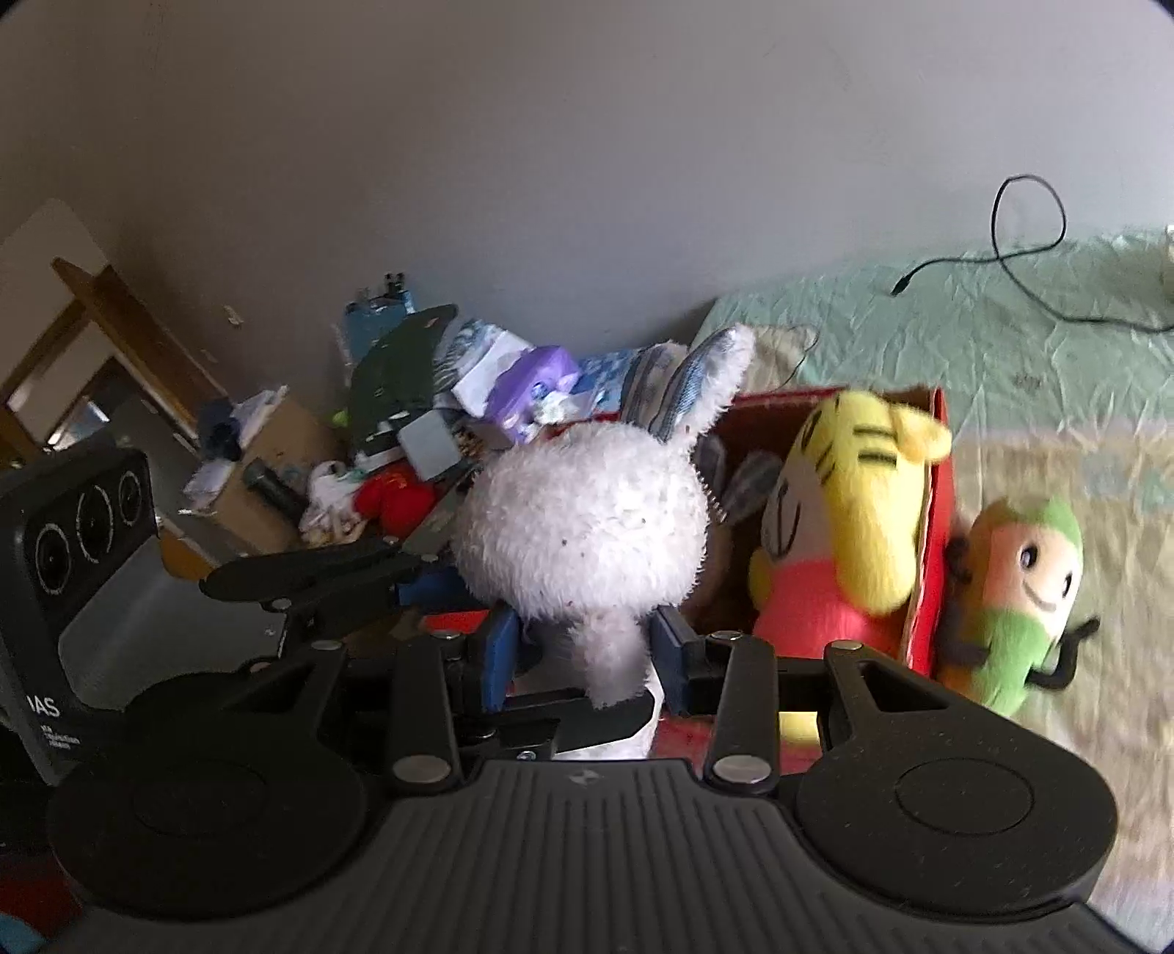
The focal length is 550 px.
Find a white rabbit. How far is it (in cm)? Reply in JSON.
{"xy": [580, 529], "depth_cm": 13.3}
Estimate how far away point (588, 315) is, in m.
0.85
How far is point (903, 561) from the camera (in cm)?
17.8
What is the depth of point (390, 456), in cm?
82.5
